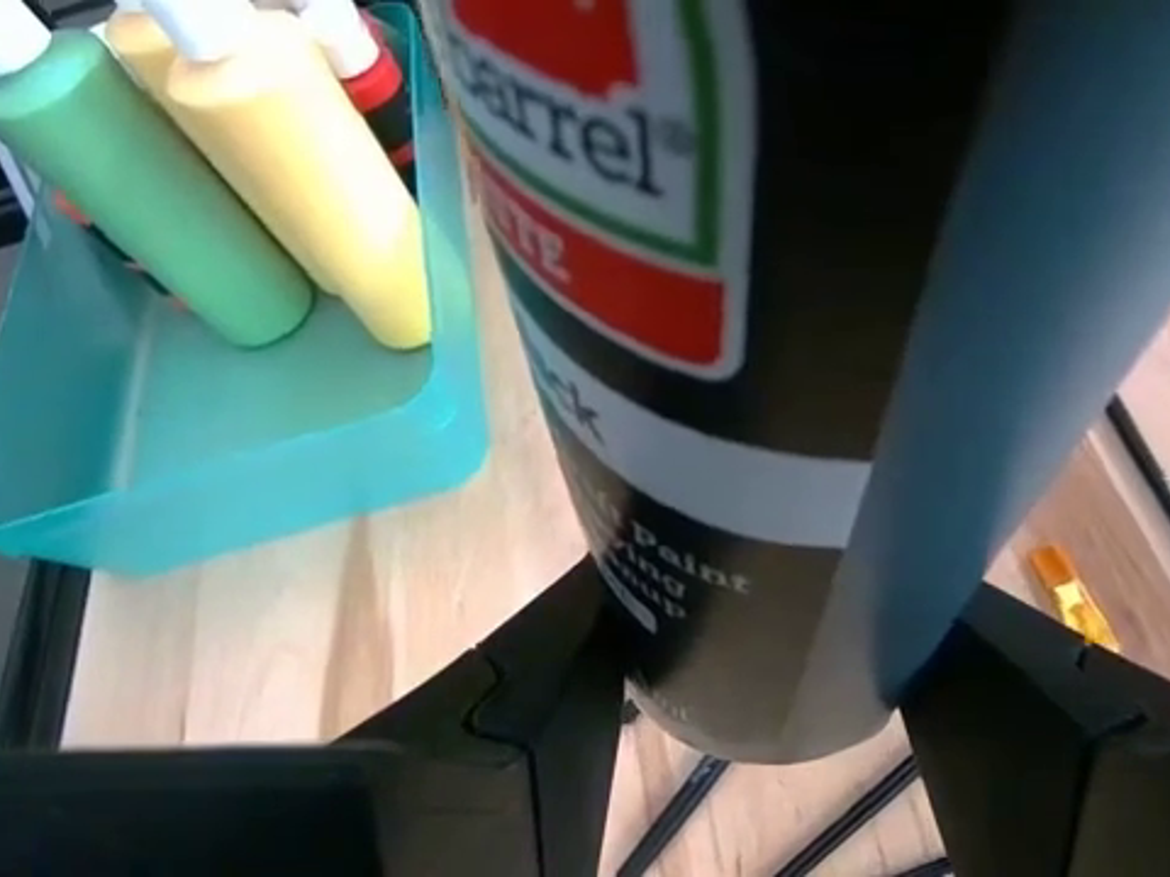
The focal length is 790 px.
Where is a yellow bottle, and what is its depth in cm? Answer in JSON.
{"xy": [262, 108], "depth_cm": 25.8}
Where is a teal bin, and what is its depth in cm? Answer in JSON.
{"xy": [164, 449], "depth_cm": 36.0}
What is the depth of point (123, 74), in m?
0.283
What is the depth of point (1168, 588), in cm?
25.9
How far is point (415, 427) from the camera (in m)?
0.284
